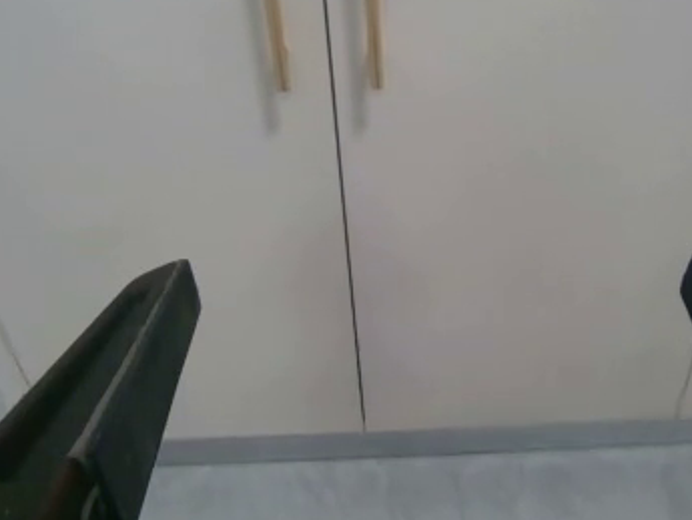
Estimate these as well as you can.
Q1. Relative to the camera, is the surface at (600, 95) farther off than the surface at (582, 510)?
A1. no

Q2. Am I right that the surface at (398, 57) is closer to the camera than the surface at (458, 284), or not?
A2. yes

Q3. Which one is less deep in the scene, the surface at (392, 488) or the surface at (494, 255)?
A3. surface at (494, 255)

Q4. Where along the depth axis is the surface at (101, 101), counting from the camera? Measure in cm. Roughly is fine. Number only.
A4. 61

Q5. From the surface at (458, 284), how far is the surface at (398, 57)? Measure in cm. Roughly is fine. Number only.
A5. 26

